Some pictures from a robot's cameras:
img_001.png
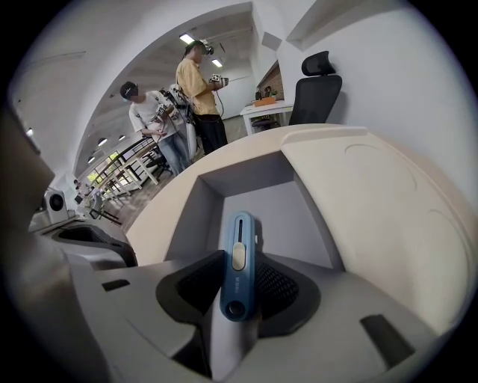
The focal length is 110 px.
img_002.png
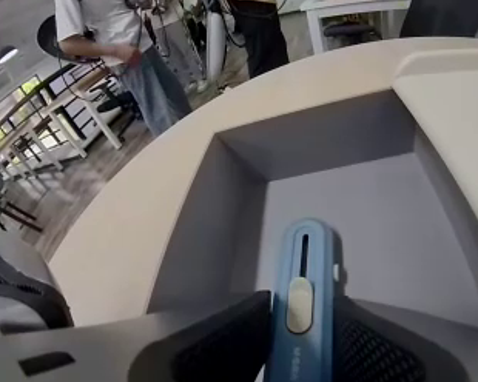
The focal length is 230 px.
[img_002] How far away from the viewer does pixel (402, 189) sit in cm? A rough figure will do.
The depth is 12 centimeters.

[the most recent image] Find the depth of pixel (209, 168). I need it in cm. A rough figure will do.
It's roughly 14 centimeters from the lens.

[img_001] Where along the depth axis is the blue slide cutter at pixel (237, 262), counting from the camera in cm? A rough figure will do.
I'd estimate 9 centimeters.

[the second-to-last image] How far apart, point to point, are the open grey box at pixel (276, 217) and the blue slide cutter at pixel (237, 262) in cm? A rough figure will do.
Around 7 centimeters.

